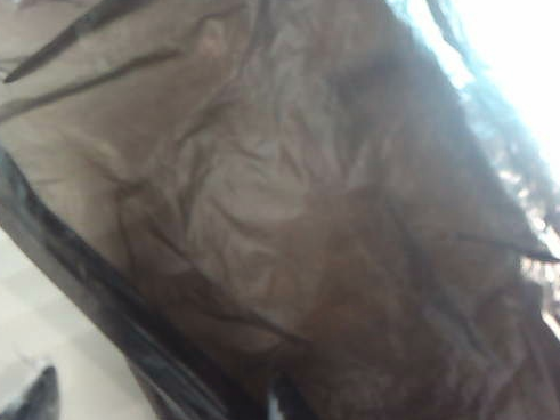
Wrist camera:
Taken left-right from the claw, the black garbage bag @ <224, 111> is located 1.1 cm right.
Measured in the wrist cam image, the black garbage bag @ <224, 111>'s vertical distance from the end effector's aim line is 4.1 cm up.
